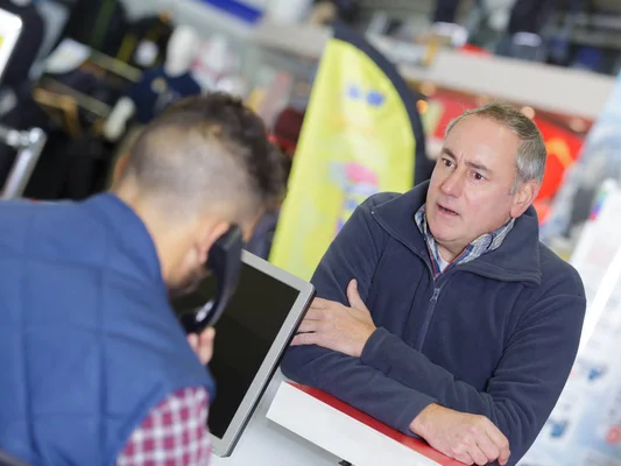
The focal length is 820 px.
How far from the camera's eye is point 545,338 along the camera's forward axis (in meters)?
1.65

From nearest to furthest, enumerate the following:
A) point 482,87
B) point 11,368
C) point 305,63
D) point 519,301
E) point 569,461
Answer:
point 11,368 → point 519,301 → point 569,461 → point 482,87 → point 305,63

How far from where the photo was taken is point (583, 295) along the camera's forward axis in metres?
1.73

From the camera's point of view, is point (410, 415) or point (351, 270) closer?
point (410, 415)

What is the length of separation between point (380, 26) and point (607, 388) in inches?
192

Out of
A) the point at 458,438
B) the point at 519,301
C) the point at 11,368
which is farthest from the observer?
the point at 519,301

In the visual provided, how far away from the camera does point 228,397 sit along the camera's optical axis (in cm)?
137

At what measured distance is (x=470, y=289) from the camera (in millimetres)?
1731

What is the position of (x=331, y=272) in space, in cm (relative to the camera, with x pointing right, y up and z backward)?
(4, -8, -176)

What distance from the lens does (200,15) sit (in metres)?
7.88

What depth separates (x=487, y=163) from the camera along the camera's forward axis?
1.72 metres

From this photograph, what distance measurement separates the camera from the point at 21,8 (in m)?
6.21

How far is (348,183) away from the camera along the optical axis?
127 inches

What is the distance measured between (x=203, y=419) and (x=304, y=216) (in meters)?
2.34

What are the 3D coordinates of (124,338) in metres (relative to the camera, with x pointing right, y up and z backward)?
(-0.19, -0.11, -0.84)

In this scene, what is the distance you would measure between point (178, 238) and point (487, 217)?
0.94m

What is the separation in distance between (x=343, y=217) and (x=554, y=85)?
1.66 meters

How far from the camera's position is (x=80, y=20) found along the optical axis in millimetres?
7215

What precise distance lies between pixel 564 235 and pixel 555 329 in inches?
82.6

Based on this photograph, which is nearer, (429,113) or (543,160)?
(543,160)

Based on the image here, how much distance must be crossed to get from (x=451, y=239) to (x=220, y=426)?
2.14 feet

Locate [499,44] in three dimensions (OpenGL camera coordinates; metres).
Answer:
(1.27, 1.27, -5.52)
